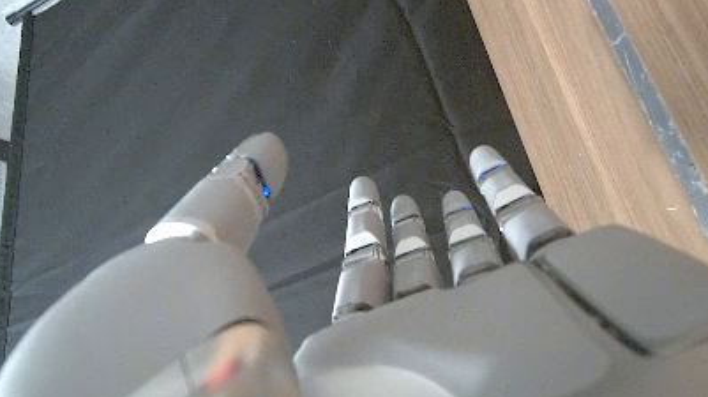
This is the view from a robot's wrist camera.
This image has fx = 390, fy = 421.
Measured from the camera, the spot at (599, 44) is twenty-six centimetres away.
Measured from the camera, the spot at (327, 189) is fifty-four centimetres away.
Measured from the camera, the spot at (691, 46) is eighteen centimetres away.
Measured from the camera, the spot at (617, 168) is twenty-eight centimetres away.
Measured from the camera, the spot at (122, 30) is seventy-seven centimetres away.
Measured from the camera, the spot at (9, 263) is sixty-eight centimetres away.
